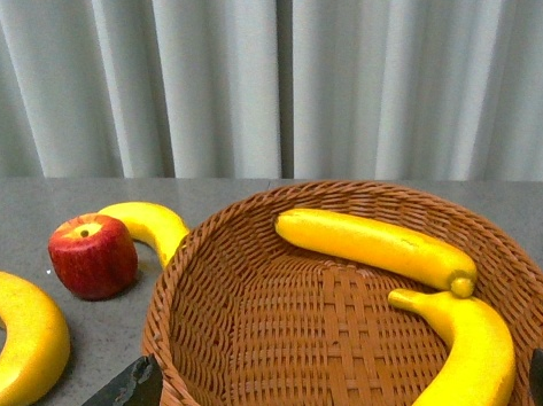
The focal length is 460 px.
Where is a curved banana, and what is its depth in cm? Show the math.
Pixel: (402, 250)
Opposite edges: (279, 214), (475, 275)
Apparent size = √((475 - 279)² + (275 - 214)²) = 205 px
Physical size ≈ 17.6 cm
Depth = focal length × physical size / apparent size = 460 × 17.6 / 205 = 39.5 cm
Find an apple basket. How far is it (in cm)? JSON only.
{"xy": [287, 356], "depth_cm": 31.6}
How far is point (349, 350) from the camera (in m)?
0.320
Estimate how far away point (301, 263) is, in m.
0.419
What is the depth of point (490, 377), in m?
0.247
